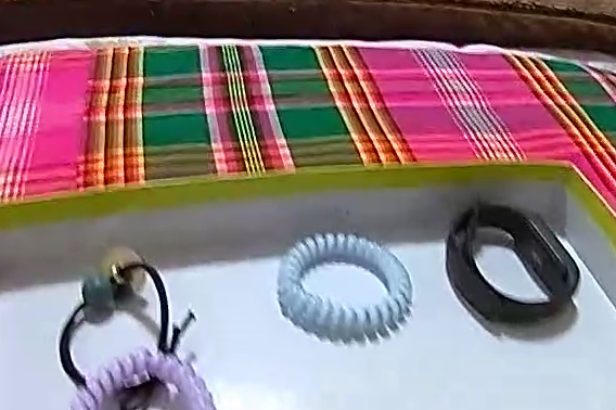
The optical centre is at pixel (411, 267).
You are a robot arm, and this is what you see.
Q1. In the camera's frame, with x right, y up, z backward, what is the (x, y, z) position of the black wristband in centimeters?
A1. (6.2, 1.8, -30.6)

